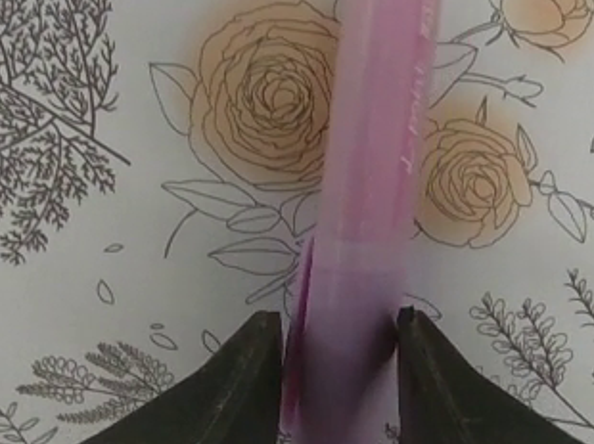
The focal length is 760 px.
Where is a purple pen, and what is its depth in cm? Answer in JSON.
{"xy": [351, 289], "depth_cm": 14.0}
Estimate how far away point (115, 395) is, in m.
0.162
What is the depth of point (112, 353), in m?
0.161
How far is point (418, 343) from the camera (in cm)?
12.1
